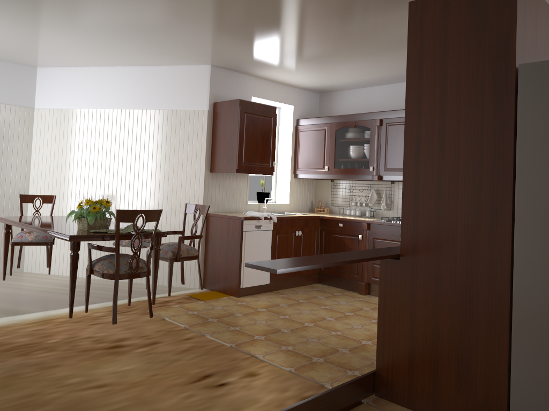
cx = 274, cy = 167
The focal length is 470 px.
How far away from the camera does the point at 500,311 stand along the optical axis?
7.17ft

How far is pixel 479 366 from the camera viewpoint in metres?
2.24

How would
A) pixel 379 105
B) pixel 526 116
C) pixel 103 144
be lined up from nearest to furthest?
1. pixel 526 116
2. pixel 103 144
3. pixel 379 105

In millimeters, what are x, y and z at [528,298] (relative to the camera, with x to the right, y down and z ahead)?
(1131, 584, 2106)

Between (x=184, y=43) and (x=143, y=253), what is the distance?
2.37m

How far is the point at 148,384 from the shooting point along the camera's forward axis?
2.65 m

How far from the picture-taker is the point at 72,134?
5.56 metres

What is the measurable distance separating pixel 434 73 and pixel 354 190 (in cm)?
365

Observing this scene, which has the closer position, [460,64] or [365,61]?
[460,64]

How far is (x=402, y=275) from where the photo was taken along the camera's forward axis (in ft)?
8.36

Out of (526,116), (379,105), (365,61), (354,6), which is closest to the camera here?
(526,116)

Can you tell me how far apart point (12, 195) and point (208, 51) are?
9.65 feet

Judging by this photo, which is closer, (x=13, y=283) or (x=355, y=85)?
(x=13, y=283)

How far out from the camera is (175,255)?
392 centimetres

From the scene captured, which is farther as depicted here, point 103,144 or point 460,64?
point 103,144

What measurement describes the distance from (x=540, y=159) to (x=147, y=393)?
228 centimetres

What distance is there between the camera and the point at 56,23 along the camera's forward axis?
4.05 meters

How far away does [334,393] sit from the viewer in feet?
7.82

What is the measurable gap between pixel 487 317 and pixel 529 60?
1.27m

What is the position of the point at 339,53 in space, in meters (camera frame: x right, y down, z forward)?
(0.63, -1.10, 4.57)

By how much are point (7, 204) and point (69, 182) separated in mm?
748

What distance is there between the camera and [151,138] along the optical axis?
5330 millimetres

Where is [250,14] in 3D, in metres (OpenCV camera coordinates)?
(-0.19, -1.18, 3.63)
